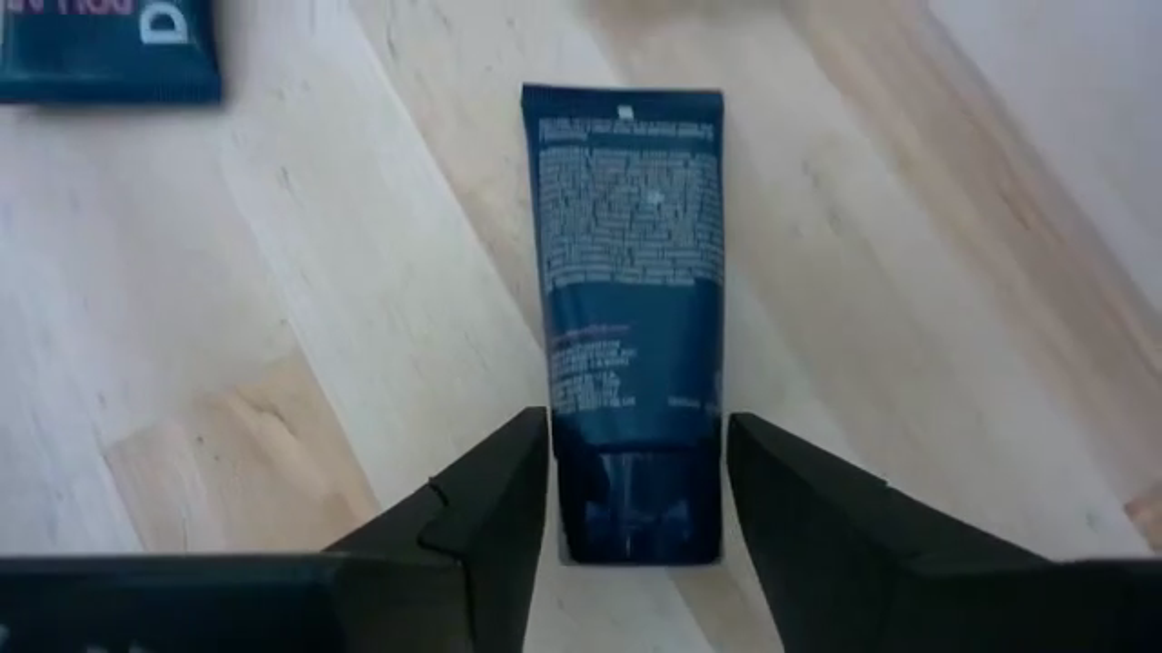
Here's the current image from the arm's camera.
1. I'm about to grab the dark Dollar Shave Club tube @ (623, 144). How wide is it? (in centimeters) Roughly is fine. Don't use digits.
Three centimetres.
2. Whats the length of the dark Dollar Shave Club tube @ (623, 144)
(in centimeters) Roughly is fine. Don't use digits.
Nine centimetres.
3. depth from camera for the dark Dollar Shave Club tube @ (623, 144)
(in centimeters) Roughly is fine. Don't use digits.
Twelve centimetres.
